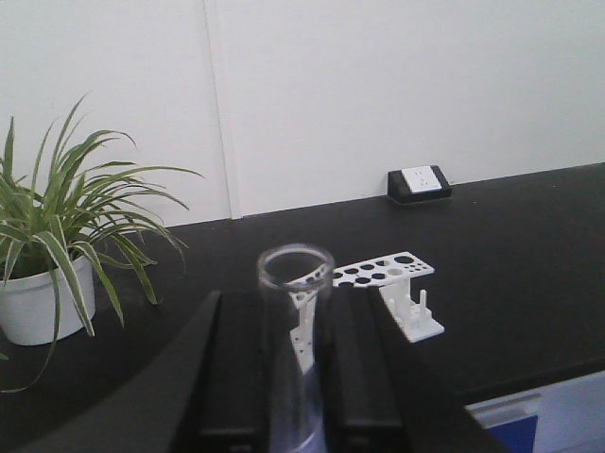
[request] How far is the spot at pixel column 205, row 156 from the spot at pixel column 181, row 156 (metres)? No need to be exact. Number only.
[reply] 0.06
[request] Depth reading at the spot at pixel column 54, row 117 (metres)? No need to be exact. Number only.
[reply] 1.03
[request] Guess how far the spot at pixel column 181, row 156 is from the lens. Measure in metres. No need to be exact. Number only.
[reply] 1.13
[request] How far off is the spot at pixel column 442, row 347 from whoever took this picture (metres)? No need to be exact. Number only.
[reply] 0.67
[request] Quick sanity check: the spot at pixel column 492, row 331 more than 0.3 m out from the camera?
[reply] yes
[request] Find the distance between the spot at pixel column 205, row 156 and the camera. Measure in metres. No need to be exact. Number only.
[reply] 1.14
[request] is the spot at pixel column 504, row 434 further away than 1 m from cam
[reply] no
